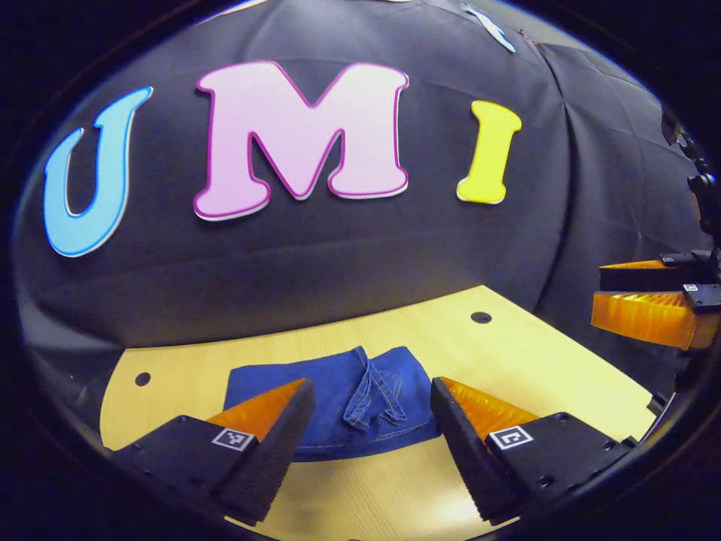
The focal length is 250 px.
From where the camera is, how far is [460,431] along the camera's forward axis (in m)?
0.072

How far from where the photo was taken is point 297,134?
0.840 ft

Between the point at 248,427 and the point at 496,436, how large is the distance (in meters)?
0.099

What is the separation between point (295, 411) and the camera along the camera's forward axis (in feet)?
0.317

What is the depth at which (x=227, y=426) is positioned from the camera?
70 millimetres

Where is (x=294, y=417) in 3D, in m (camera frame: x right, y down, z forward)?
(-0.033, 0.080, 0.093)

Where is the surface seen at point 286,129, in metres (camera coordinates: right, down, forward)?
(-0.097, -0.204, 0.248)

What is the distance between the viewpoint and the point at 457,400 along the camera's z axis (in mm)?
98

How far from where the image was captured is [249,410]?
8.8 cm

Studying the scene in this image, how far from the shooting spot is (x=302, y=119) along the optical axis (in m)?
0.245

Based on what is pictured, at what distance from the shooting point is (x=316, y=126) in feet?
0.838

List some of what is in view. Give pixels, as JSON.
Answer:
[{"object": "black cloth wall", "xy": [343, 255]}, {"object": "light wooden table", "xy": [531, 361]}]
